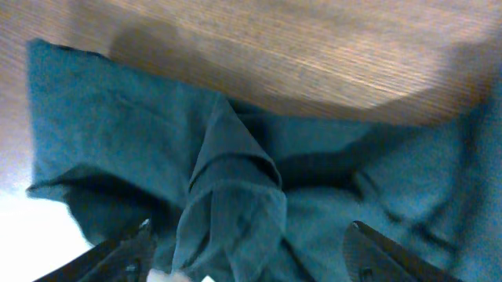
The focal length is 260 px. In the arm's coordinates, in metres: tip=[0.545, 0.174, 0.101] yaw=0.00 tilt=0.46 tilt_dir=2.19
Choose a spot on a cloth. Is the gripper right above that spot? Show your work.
Cloth: at (252, 181)
Where the gripper would land: (273, 197)
Offset right in the image ~ -0.006 m
Offset up in the image ~ 0.013 m
Image right, in the arm's axes = (cos(yaw), sin(yaw)) = (cos(0.00), sin(0.00)) = (1.000, 0.000)
Image up, in the arm's axes = (-sin(yaw), cos(yaw)) = (0.000, 1.000)
Move = offset right * image right + offset up * image up = -0.006 * (1.000, 0.000) + 0.013 * (0.000, 1.000) = (-0.006, 0.013) m
Target = tip + move = (0.545, 0.174) + (-0.006, 0.013) = (0.539, 0.187) m
Length of the move = sqrt((-0.006)**2 + 0.013**2) = 0.014 m
Lined up (within 0.02 m)? 0.014 < 0.02, so yes
